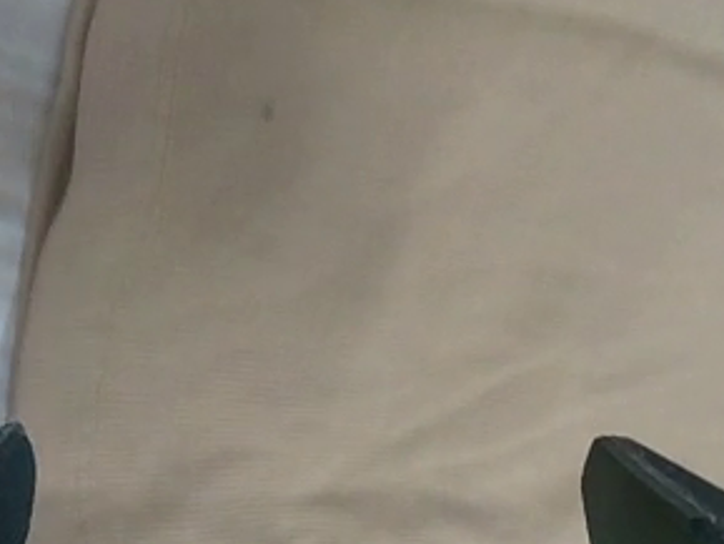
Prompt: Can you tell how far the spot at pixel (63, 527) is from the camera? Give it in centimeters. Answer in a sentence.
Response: The distance from the camera to the spot at pixel (63, 527) is 20.1 centimeters.

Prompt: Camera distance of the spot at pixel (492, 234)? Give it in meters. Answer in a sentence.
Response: Relative to the camera, the spot at pixel (492, 234) sits at a depth of 0.218 meters.

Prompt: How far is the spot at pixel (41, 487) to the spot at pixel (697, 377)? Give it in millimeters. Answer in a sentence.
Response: distance from the spot at pixel (41, 487) to the spot at pixel (697, 377) is roughly 170 millimeters

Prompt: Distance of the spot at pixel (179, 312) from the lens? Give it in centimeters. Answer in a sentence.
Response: The spot at pixel (179, 312) sits 19.4 centimeters from the camera.

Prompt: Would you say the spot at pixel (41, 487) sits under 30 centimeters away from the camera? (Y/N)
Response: Y

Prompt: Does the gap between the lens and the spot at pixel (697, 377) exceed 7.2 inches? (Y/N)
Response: Y

